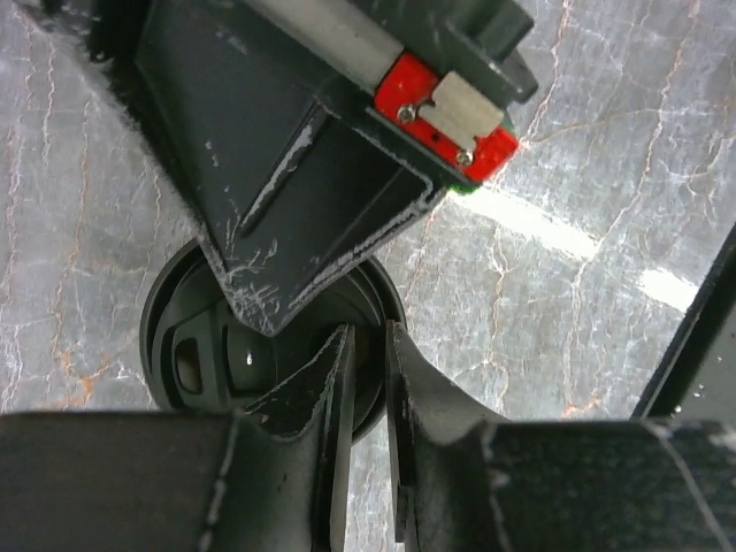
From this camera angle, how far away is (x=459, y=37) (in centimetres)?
5.2

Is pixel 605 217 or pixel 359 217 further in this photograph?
pixel 605 217

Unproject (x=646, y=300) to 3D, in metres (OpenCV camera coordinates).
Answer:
(0.161, 0.014, 0.264)

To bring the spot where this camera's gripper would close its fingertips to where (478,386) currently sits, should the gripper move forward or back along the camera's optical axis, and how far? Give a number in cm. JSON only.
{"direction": "forward", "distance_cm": 11.1}

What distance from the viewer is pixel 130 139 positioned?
8.69 inches

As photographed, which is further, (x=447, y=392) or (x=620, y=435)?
(x=447, y=392)

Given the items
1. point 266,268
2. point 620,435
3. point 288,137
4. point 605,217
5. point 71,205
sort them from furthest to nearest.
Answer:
point 605,217
point 71,205
point 266,268
point 288,137
point 620,435

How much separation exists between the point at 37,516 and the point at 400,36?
0.184ft

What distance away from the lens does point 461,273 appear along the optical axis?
0.817 feet

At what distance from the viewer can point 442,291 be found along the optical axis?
24.9 cm

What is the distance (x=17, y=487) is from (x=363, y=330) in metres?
0.119

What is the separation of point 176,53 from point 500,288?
0.683ft

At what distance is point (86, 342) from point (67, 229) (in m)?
0.059

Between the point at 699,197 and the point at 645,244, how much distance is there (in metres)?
0.041

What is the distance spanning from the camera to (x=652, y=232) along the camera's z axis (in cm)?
25.8

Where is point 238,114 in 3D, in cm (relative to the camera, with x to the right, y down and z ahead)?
(-2.6, -3.1, 8.5)

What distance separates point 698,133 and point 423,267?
173mm

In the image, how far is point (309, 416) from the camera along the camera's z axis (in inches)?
2.95

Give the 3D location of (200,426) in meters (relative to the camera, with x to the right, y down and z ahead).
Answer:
(-0.013, 0.011, 0.034)

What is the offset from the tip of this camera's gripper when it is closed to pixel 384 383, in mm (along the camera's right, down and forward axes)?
(5, 18, 5)

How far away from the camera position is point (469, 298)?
25.2 centimetres

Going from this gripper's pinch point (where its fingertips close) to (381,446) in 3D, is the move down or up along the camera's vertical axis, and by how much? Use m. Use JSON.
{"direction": "down", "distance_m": 0.079}

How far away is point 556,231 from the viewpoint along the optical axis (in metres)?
0.251

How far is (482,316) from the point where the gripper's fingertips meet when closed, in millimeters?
122

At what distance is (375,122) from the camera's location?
0.062 metres

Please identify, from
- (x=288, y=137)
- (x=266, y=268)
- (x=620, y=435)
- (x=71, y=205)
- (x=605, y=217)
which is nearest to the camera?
(x=620, y=435)

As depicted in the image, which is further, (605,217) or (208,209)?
(605,217)
